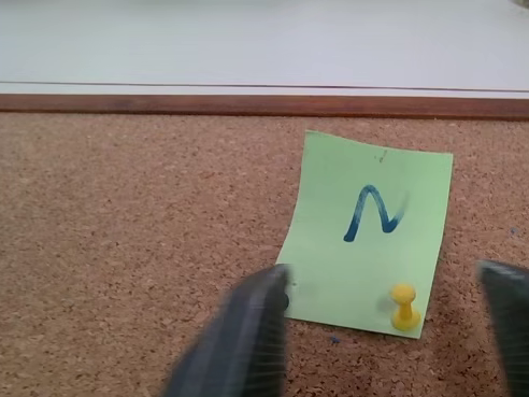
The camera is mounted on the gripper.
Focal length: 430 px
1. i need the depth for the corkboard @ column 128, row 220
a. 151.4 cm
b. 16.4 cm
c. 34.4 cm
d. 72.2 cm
b
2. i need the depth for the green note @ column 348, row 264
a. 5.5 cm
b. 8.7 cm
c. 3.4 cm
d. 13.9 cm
d
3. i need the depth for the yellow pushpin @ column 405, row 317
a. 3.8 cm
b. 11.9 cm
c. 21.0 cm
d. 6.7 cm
b
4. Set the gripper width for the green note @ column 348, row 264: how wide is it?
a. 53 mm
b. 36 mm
a
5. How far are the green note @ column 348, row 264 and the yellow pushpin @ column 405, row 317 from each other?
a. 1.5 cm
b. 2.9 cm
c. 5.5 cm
b
